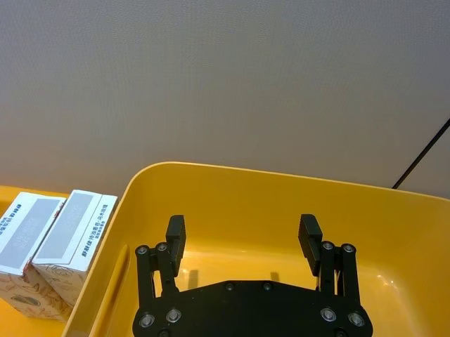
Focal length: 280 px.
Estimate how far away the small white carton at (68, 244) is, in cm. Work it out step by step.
Real span ≈ 7.0 cm
Edge pixels: (52, 286), (90, 191)
Apparent span = sqrt((90 - 52)^2 + (286 - 191)^2) = 102 px
Depth = focal length * real span / apparent span = 280 * 7.0 / 102 = 19.2 cm
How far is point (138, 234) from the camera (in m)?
0.234
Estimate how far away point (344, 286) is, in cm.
12.9
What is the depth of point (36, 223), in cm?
19.1
